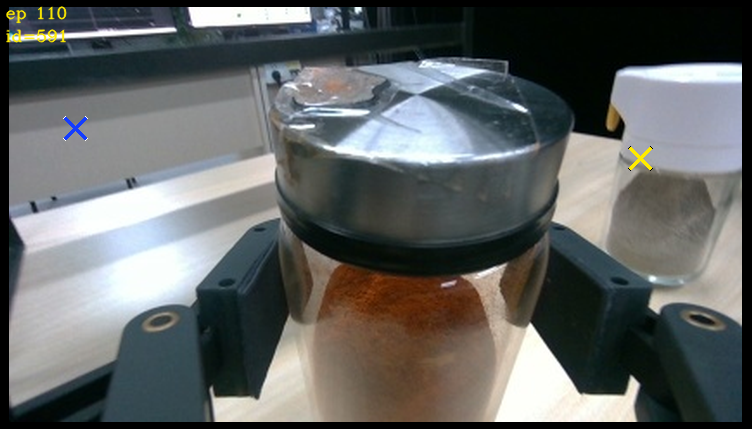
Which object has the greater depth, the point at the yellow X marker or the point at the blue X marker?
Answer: the point at the blue X marker
